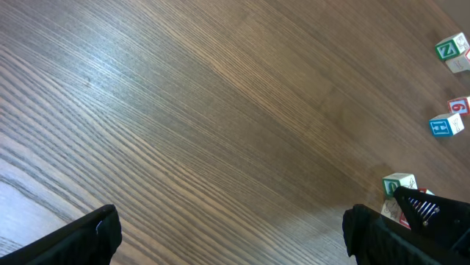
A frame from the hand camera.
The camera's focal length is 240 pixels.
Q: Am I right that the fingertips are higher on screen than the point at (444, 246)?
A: Yes.
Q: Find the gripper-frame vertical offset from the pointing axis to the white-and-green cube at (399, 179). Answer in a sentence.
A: The up/down move of the end effector in its own frame that lines it up with the white-and-green cube at (399, 179) is 140 millimeters down.
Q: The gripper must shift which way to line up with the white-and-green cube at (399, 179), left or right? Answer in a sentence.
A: Relative to my fingers, the white-and-green cube at (399, 179) is on my right.
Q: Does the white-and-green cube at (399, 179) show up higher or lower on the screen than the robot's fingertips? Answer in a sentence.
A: In the image, the white-and-green cube at (399, 179) appears higher than the robot's fingertips.
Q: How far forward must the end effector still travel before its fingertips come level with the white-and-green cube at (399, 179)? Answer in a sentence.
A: Depth-wise, along the approach, the white-and-green cube at (399, 179) lies in front of the fingers by 209 millimeters.
